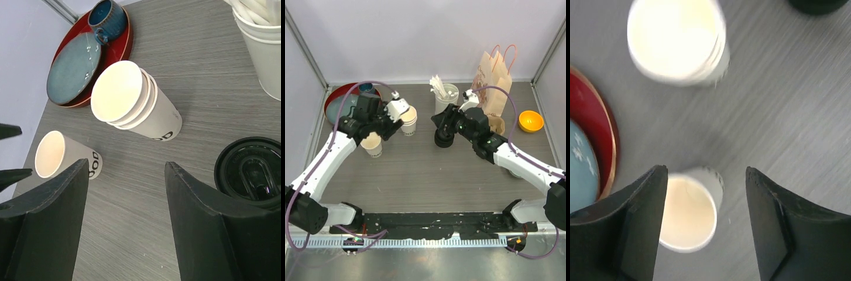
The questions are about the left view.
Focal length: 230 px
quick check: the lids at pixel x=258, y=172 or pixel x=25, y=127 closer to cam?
the lids at pixel x=258, y=172
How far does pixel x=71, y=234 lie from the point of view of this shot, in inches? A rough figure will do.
4 in
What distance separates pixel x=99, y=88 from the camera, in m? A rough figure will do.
0.33 m
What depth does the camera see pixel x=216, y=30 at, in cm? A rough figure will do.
41 cm
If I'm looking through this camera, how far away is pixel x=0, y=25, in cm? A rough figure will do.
62 cm
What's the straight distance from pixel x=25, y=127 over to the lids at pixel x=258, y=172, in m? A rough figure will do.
0.69 m
